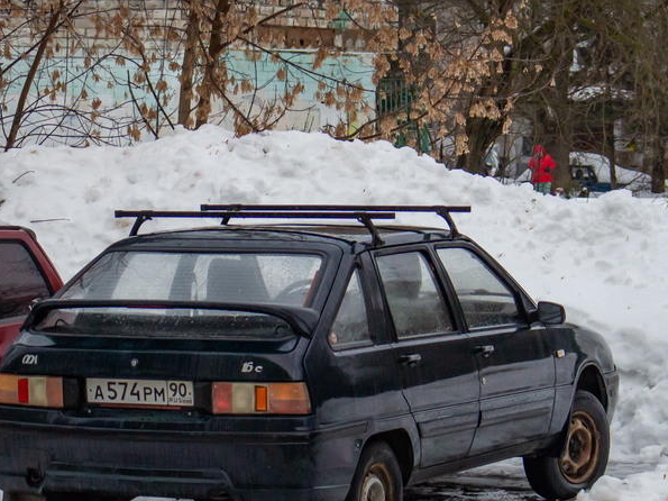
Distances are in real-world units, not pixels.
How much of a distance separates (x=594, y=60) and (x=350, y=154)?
1086 cm

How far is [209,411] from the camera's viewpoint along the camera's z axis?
5.98 metres

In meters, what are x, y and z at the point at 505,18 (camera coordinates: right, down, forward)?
(1.88, -2.54, 15.80)

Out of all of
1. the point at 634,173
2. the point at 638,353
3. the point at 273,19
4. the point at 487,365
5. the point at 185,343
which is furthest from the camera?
the point at 634,173

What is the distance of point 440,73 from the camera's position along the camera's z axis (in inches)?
620

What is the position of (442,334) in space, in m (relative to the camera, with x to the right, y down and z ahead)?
(0.54, 0.41, 7.12)

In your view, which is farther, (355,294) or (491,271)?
(491,271)

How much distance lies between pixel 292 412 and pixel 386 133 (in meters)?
10.3

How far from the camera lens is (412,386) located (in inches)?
262

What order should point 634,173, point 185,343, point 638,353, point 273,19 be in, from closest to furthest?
point 185,343 → point 638,353 → point 273,19 → point 634,173

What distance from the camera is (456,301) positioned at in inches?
288

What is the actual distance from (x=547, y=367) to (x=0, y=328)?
10.4ft

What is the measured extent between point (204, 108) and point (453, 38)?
23.2ft

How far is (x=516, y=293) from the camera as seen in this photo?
25.9ft

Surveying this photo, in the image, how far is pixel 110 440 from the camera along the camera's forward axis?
6100mm

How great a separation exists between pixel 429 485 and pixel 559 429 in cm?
97

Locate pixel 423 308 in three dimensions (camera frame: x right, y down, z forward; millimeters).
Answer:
(439, 282, 7066)

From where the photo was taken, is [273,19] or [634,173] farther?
[634,173]

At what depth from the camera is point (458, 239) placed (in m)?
7.77

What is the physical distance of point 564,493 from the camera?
798 cm

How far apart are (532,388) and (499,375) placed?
37 cm

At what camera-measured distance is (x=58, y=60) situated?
684 inches

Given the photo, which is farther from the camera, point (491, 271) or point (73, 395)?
point (491, 271)
